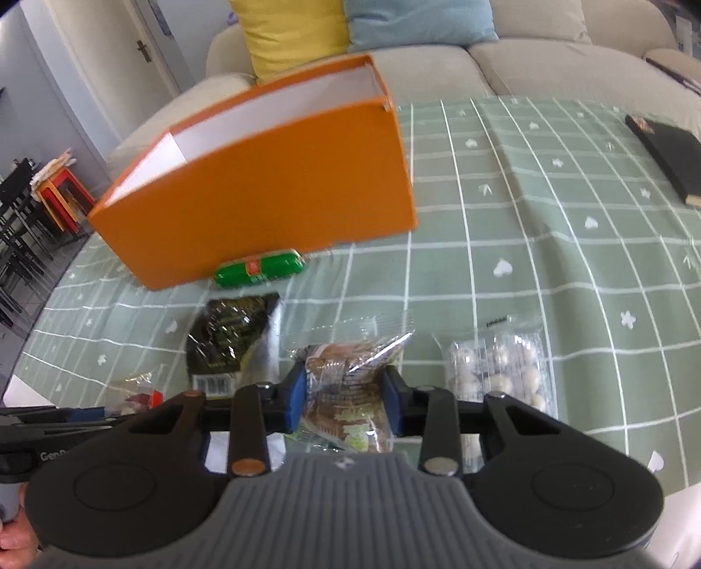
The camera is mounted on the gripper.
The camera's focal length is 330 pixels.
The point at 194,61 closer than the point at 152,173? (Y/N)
N

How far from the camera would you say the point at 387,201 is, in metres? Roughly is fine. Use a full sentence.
Seen from the camera, the point at 387,201 lies at a depth of 0.25 meters.

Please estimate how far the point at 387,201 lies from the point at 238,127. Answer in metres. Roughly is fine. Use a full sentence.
A straight line from the point at 387,201 to the point at 238,127 would be 0.28 meters long.

